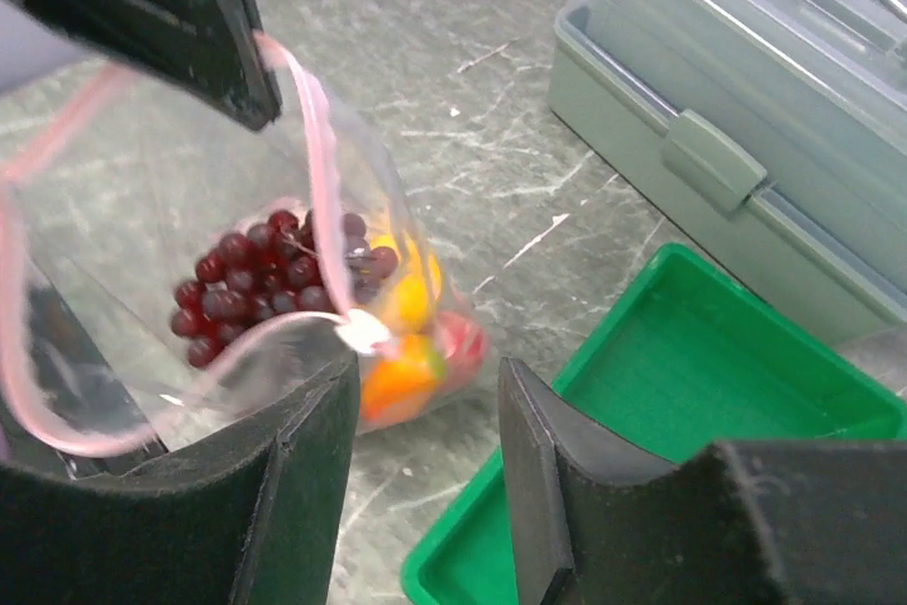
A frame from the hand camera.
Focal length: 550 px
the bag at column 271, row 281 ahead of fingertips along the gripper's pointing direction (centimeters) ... 10.8
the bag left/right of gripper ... left
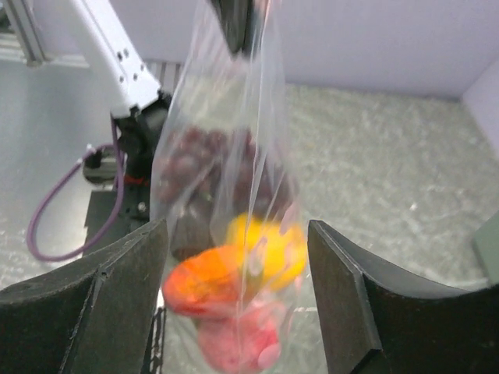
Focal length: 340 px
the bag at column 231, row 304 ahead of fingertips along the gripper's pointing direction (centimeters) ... 1.1
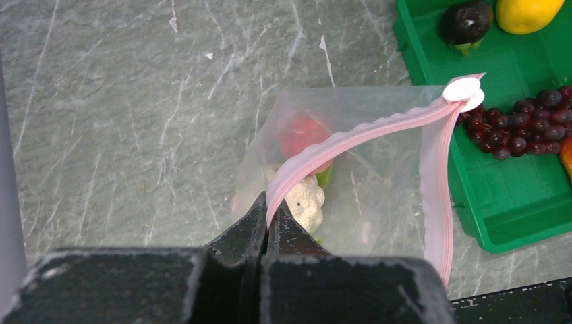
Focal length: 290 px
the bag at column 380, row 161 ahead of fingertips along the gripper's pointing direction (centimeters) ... 20.2
